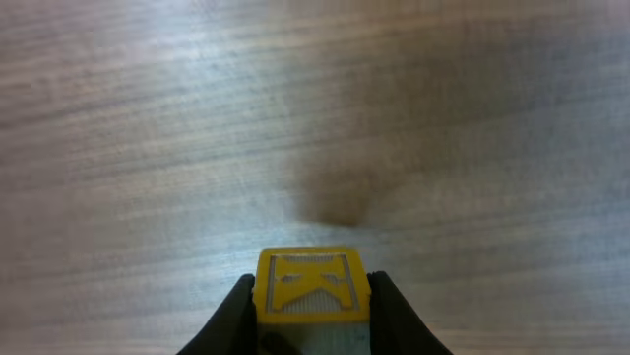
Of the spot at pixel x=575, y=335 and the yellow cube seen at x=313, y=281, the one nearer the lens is the yellow cube seen at x=313, y=281.
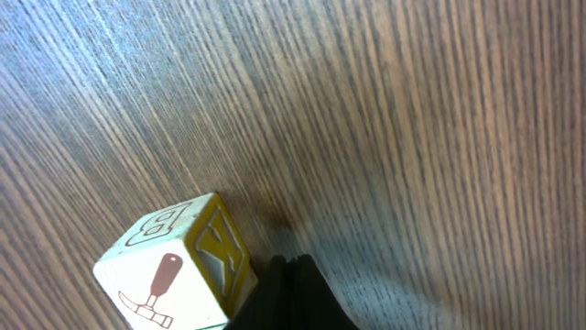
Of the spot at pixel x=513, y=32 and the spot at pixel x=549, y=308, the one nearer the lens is the spot at pixel x=513, y=32.
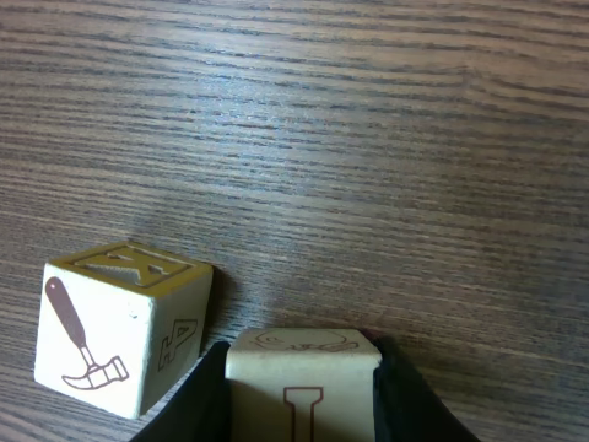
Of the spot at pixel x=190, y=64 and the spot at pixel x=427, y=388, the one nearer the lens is the spot at pixel x=427, y=388.
